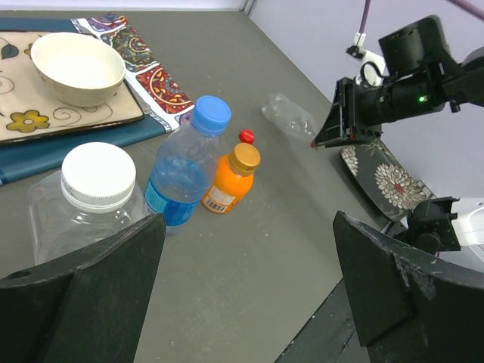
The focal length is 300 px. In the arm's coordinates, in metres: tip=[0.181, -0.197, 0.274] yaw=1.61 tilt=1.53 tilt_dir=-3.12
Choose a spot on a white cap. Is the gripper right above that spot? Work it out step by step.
White cap: at (98, 181)
Going straight down, the gripper lands at: (155, 324)
Error right in the picture: about -0.076 m
Error up in the picture: about 0.024 m
Picture right, in the arm's axes = (cos(yaw), sin(yaw)) = (cos(1.61), sin(1.61)) = (-0.039, 0.999)
Picture up, in the arm's axes = (-sin(yaw), cos(yaw)) = (-0.999, -0.039)
Move = error right * picture right + error up * picture up = -0.076 * (-0.039, 0.999) + 0.024 * (-0.999, -0.039) = (-0.021, -0.077) m
Goal = tip + move = (0.181, -0.197) + (-0.021, -0.077) = (0.160, -0.274) m
Length of the move = sqrt((-0.021)^2 + (-0.077)^2) = 0.080 m
Lined up (within 0.02 m)? 0.080 >= 0.02, so no
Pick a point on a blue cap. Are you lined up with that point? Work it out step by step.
Blue cap: at (212, 113)
Going straight down, the gripper lands at: (155, 324)
Error right in the picture: about -0.014 m, ignoring height (the point only appears right of the landing spot because of the viewpoint)
Error up in the picture: about 0.121 m
Picture right, in the arm's axes = (cos(yaw), sin(yaw)) = (cos(1.61), sin(1.61)) = (-0.039, 0.999)
Picture up, in the arm's axes = (-sin(yaw), cos(yaw)) = (-0.999, -0.039)
Move = error right * picture right + error up * picture up = -0.014 * (-0.039, 0.999) + 0.121 * (-0.999, -0.039) = (-0.120, -0.019) m
Goal = tip + move = (0.181, -0.197) + (-0.120, -0.019) = (0.061, -0.216) m
Length of the move = sqrt((-0.120)^2 + (-0.019)^2) = 0.121 m
Lined up (within 0.02 m)? 0.121 >= 0.02, so no
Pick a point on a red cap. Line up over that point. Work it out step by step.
Red cap: at (246, 136)
Going straight down, the gripper lands at: (155, 324)
Error right in the picture: about 0.104 m
Error up in the picture: about 0.342 m
Picture right, in the arm's axes = (cos(yaw), sin(yaw)) = (cos(1.61), sin(1.61)) = (-0.039, 0.999)
Picture up, in the arm's axes = (-sin(yaw), cos(yaw)) = (-0.999, -0.039)
Move = error right * picture right + error up * picture up = 0.104 * (-0.039, 0.999) + 0.342 * (-0.999, -0.039) = (-0.346, 0.091) m
Goal = tip + move = (0.181, -0.197) + (-0.346, 0.091) = (-0.165, -0.106) m
Length of the move = sqrt((-0.346)^2 + 0.091^2) = 0.358 m
Already lined up (within 0.02 m)? 0.358 >= 0.02, so no
